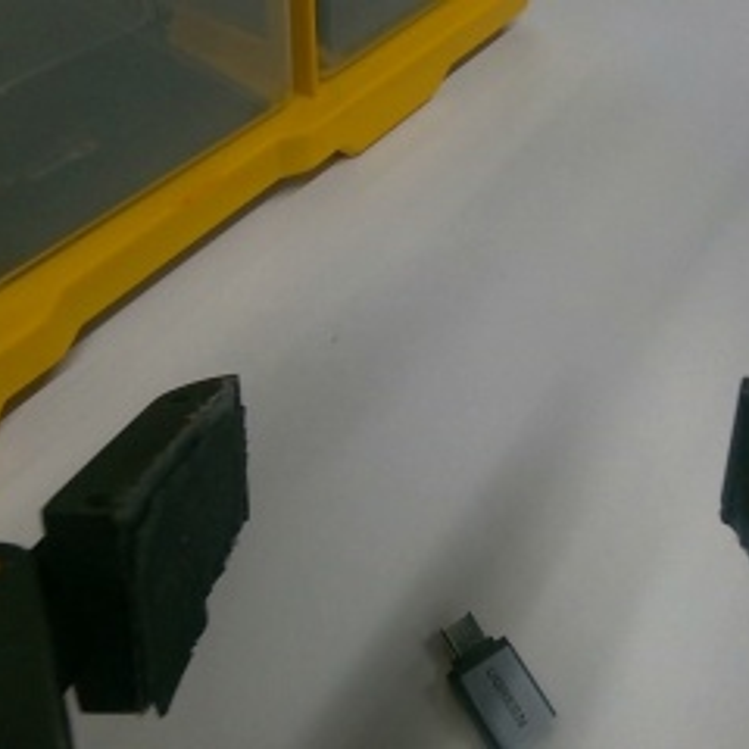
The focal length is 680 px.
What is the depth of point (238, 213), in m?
0.216
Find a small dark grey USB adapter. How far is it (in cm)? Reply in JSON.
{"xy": [497, 691], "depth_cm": 13.6}
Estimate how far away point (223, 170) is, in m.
0.189
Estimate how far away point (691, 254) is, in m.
0.230
